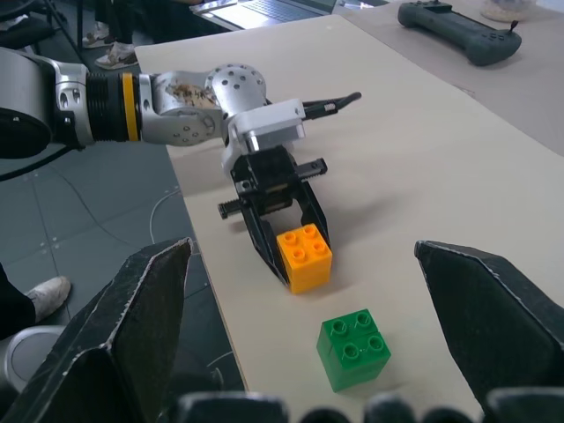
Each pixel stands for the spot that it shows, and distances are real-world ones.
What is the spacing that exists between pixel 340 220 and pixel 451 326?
227mm

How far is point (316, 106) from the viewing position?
0.960 feet

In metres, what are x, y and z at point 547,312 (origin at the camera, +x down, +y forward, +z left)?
(0.018, 0.062, -0.048)

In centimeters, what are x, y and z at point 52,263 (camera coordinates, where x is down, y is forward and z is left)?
(17.1, 114.1, 74.8)

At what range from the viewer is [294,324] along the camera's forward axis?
0.246 metres

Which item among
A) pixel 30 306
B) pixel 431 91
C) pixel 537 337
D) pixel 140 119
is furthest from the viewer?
pixel 30 306

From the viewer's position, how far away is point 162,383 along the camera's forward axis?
0.075 metres

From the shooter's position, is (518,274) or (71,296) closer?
(518,274)

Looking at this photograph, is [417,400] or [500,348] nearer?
[500,348]

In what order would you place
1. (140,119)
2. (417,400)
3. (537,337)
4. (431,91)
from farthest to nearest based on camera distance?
(431,91) > (140,119) > (417,400) > (537,337)

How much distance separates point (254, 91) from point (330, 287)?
0.181 meters

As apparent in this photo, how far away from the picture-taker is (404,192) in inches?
13.06

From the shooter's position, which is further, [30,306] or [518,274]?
[30,306]

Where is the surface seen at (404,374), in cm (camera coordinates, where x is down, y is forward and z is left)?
(10.5, 22.3, -8.1)

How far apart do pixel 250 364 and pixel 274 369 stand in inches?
0.63

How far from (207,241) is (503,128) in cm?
35.8

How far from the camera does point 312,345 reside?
0.776ft

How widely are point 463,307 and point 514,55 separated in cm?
62.8

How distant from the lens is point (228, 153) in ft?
0.961

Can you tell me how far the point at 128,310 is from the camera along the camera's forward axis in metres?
0.063

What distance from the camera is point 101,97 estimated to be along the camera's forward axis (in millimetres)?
290

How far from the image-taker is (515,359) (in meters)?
0.065
